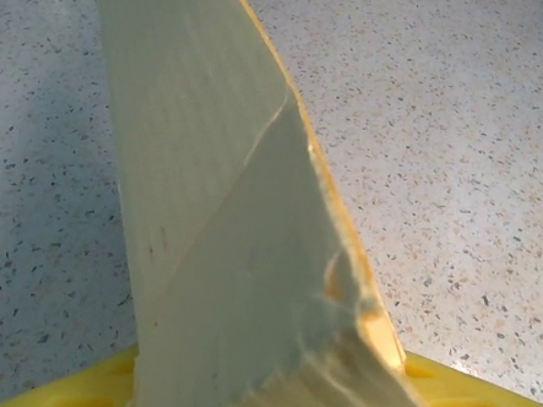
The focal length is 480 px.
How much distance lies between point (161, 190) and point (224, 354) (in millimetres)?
36

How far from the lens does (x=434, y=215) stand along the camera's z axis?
259 mm

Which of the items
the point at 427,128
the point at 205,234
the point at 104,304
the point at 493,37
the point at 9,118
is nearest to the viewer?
the point at 205,234

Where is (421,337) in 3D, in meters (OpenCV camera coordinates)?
(0.066, 0.059, 0.212)

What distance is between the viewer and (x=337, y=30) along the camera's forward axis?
0.365 meters

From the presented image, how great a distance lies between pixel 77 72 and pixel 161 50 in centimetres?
22.4

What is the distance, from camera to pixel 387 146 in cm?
28.9

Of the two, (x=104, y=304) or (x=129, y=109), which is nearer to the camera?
(x=129, y=109)

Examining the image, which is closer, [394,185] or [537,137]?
[394,185]

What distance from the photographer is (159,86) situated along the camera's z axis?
0.091 metres

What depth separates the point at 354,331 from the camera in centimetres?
4.2

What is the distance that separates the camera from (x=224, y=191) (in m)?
0.065

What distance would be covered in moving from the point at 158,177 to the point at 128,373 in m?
0.033

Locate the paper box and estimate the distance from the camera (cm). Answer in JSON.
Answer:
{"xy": [222, 238], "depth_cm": 6.1}

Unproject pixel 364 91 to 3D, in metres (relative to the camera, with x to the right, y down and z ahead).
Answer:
(0.063, -0.075, 0.321)

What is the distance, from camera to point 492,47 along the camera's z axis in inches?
15.06

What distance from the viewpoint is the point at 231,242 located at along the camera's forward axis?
0.195ft
